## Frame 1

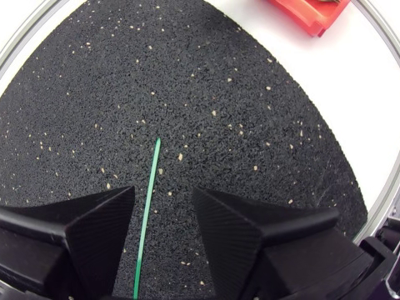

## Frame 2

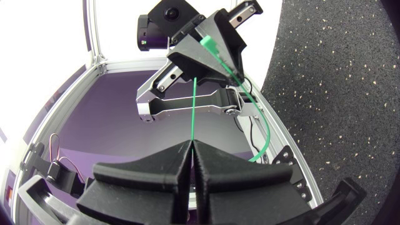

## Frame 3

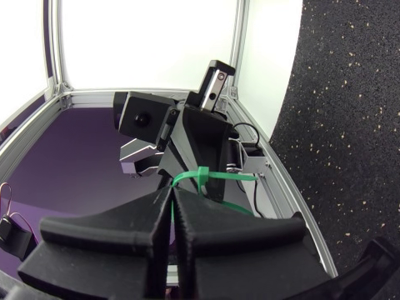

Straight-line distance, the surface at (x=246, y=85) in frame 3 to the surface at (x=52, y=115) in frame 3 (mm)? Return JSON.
{"answer_mm": 779}
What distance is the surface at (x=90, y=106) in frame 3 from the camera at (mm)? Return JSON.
{"answer_mm": 713}
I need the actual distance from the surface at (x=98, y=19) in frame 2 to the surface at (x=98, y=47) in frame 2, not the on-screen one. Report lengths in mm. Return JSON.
{"answer_mm": 162}
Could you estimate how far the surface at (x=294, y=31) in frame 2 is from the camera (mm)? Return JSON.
{"answer_mm": 258}
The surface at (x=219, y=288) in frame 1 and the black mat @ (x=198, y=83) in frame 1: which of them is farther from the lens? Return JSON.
{"answer": "black mat @ (x=198, y=83) in frame 1"}
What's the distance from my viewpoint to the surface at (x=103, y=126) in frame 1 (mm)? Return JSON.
{"answer_mm": 203}
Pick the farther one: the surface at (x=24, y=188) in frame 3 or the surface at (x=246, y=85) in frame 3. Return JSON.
{"answer": "surface at (x=24, y=188) in frame 3"}
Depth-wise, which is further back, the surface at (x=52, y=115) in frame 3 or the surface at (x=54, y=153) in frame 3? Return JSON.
{"answer": "surface at (x=54, y=153) in frame 3"}
